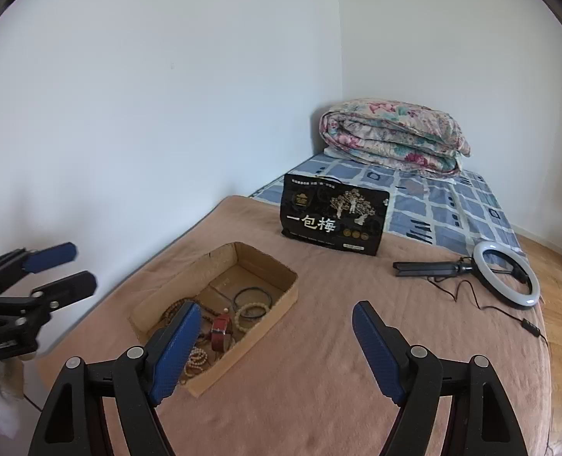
### How much distance separates the camera from the red watch located at (220, 331)?
A) 12 inches B) 24 inches C) 48 inches D) 6 inches
A

### Range to the black snack bag located at (334, 219)?
A) 37 inches B) 66 inches C) 11 inches D) 20 inches
D

### Which is the closer of the two, the spot at (373, 134) or the spot at (230, 218)?
A) the spot at (230, 218) B) the spot at (373, 134)
A

### how much further is the spot at (365, 78) than the spot at (170, 92) from the cam
A) 31 inches B) 52 inches C) 19 inches
A

### If you measured straight from the black snack bag located at (334, 219) to the red watch located at (220, 331) with a ruler, what would you get?
A) 25 inches B) 7 inches C) 13 inches
C

### Could you estimate how far the spot at (220, 264) is from the camera?
A) 18 inches B) 30 inches
A

